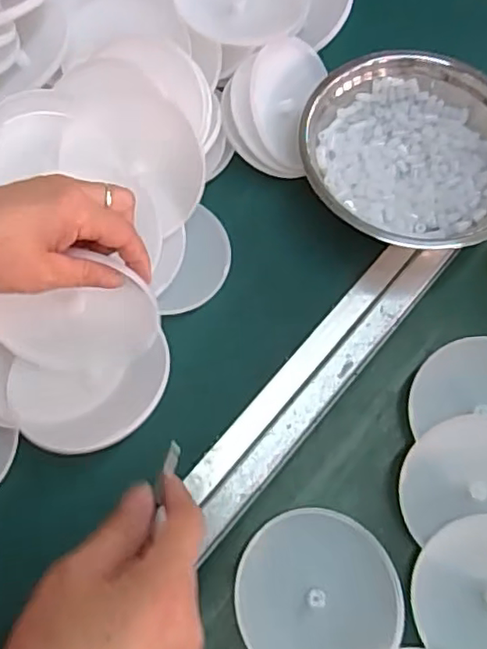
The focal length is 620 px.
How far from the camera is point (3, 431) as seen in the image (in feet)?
1.516

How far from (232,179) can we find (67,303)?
8.00 inches

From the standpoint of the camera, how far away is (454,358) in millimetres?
484

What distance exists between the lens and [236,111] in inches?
20.12

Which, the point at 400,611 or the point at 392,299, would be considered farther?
the point at 392,299

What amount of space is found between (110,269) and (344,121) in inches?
11.24

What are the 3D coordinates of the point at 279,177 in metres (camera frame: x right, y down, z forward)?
(0.032, -0.132, 0.541)

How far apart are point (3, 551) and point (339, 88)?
0.455 metres

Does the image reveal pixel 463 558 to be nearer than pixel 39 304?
No

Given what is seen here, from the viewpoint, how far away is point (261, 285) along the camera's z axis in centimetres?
52.5

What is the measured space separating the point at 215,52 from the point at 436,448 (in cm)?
35.2

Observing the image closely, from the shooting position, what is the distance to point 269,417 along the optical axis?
0.493 m

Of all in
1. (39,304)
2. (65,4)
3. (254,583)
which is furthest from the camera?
(65,4)

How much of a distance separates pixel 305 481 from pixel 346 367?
9.4 centimetres

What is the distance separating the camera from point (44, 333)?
427 mm

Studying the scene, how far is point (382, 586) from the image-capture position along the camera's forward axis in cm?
45.3

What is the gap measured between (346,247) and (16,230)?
0.972ft

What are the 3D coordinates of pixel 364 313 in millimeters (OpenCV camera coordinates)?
(100, -11, 517)

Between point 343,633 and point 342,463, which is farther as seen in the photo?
point 342,463

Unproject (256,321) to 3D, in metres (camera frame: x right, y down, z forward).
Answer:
(0.010, -0.004, 0.514)

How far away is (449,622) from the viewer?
45.8 cm

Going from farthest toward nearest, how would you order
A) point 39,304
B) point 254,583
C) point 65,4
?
point 65,4
point 254,583
point 39,304

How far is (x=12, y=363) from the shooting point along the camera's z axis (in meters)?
0.439
